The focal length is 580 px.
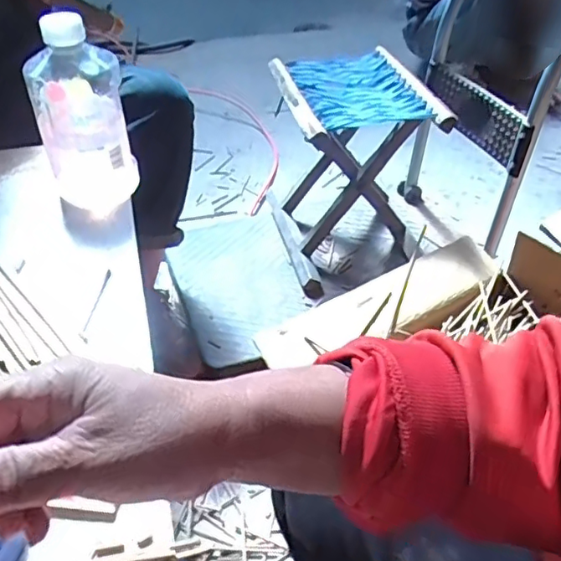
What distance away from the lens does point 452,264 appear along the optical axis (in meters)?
0.904

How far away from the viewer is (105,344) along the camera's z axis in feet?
1.677

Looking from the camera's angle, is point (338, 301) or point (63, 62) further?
point (338, 301)

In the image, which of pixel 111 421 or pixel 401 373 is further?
pixel 401 373

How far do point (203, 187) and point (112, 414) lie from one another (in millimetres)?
1293

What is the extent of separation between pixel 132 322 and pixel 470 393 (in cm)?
33.7

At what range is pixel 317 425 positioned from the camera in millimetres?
256

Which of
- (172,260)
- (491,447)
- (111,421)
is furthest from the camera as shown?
(172,260)

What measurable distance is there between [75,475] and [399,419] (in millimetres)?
137

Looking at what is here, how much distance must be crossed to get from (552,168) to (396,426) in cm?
148.5

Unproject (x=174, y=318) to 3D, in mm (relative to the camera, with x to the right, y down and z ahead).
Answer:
(-188, 67, 1027)

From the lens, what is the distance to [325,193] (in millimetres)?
1489

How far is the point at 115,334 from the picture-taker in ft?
1.697

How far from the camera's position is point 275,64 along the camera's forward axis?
106.1 centimetres

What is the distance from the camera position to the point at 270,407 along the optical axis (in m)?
0.251

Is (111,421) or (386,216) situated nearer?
(111,421)

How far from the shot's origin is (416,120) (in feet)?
2.987

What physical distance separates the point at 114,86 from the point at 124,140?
0.059 m

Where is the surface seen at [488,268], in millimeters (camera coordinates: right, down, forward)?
(322, -19, 893)

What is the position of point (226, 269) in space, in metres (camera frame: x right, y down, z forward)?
(-0.099, -0.021, 1.060)

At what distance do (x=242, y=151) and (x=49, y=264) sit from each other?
1.094 m

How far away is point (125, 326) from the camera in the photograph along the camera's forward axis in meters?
0.524

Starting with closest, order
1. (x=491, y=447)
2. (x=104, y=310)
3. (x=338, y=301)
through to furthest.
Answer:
(x=491, y=447) < (x=104, y=310) < (x=338, y=301)
